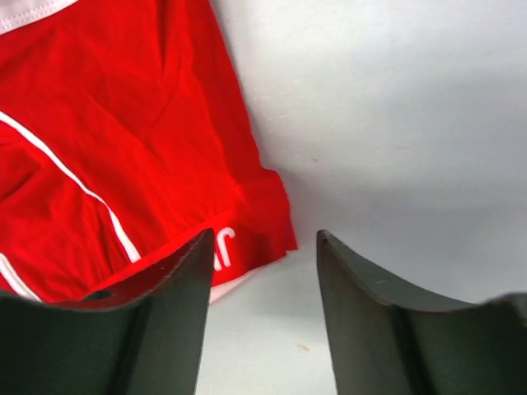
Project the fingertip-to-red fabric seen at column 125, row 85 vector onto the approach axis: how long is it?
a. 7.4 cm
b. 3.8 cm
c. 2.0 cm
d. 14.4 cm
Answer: a.
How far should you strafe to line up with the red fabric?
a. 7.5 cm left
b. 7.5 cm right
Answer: a.
